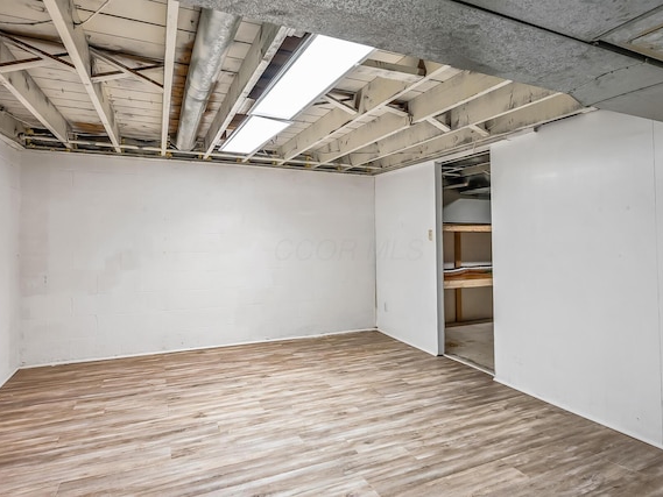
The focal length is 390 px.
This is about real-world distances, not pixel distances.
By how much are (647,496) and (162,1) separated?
137 inches

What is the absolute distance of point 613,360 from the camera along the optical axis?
2.70 meters

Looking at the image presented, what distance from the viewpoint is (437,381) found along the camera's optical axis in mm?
3699

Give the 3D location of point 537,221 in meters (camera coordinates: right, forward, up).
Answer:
(1.77, 3.27, 0.23)

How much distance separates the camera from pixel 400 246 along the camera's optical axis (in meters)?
5.21

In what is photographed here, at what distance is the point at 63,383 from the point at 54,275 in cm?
123

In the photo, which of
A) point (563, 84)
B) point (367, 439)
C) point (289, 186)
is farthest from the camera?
point (289, 186)

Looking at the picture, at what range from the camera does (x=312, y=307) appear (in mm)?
5482

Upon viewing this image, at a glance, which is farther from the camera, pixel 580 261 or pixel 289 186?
pixel 289 186

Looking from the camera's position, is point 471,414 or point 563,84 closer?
point 563,84

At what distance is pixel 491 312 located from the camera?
664 cm

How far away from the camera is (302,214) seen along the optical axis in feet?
17.8

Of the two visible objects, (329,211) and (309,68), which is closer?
(309,68)

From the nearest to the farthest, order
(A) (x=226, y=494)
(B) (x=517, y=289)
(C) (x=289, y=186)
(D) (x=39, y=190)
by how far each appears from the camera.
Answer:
(A) (x=226, y=494)
(B) (x=517, y=289)
(D) (x=39, y=190)
(C) (x=289, y=186)

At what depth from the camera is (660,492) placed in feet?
6.53

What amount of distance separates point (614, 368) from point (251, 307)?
3.95m

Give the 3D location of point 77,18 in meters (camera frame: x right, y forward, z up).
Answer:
(-1.28, 2.03, 1.16)

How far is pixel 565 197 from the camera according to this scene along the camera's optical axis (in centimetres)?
303

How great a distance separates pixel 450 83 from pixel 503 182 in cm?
128

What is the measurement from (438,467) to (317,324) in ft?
10.9

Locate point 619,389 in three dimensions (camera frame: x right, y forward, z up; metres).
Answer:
(2.02, 2.65, -0.99)

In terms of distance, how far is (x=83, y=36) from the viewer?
2.14 meters

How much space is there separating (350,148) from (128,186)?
2.62m
